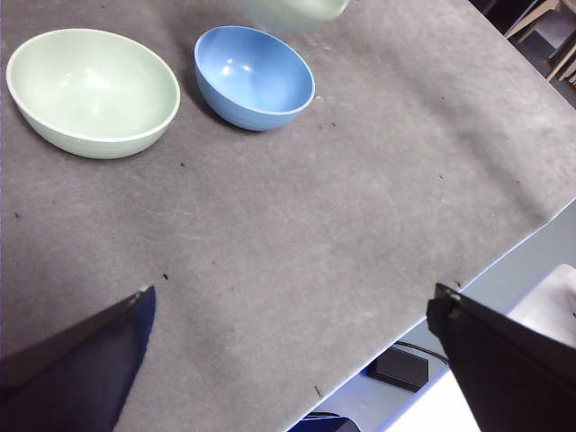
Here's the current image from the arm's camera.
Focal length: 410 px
How wide must the gripper open to fit around the blue bowl near <253, 76>? Use centimeters.
13.7 cm
How far is the resting green bowl near <94, 90> from me, looking through this camera? Use centimeters.
40.2 cm
Quick one: depth of the blue bowl near <253, 76>? Use centimeters.
50.0 cm
From the blue bowl near <253, 76>, how far is the resting green bowl near <94, 90>? Use centimeters.
18.2 cm
